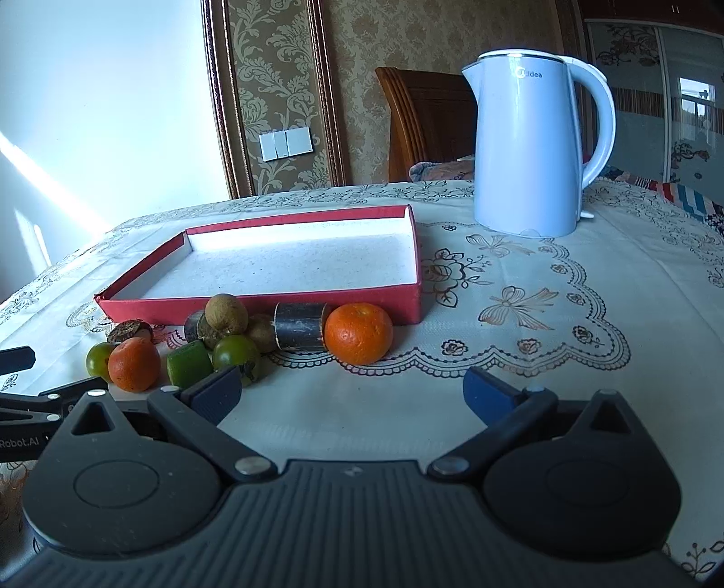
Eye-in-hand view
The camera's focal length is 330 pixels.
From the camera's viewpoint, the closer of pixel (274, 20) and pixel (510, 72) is pixel (510, 72).
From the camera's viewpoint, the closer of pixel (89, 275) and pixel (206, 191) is pixel (89, 275).
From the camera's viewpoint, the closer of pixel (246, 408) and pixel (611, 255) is pixel (246, 408).
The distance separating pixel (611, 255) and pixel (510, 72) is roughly 24 centimeters.
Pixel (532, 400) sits 8 centimeters from the camera.
